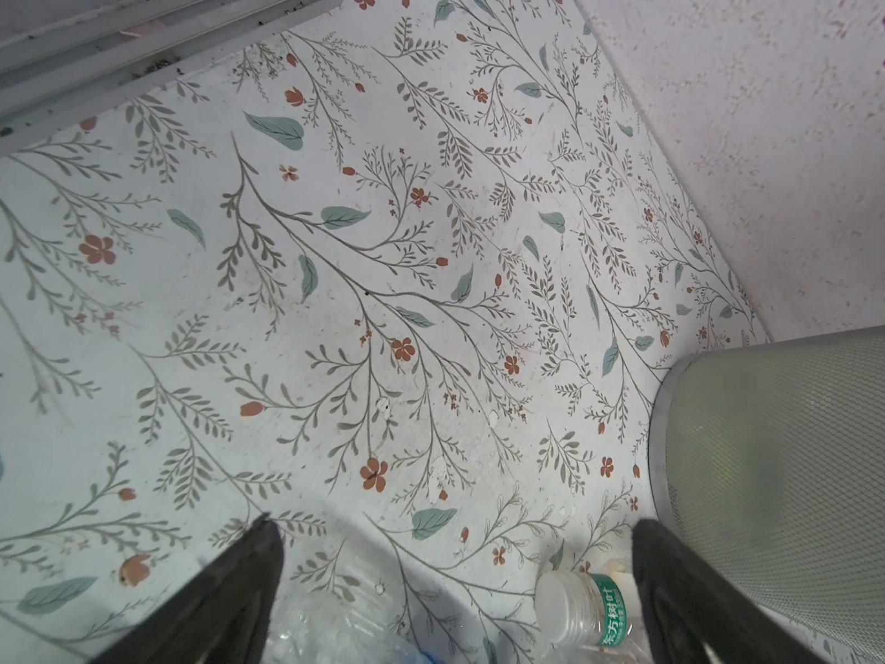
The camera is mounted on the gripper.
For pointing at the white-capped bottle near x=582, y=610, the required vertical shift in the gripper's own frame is down.
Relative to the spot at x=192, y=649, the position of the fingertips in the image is higher.
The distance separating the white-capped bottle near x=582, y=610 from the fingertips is 208mm.
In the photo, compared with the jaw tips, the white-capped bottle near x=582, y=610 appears lower.
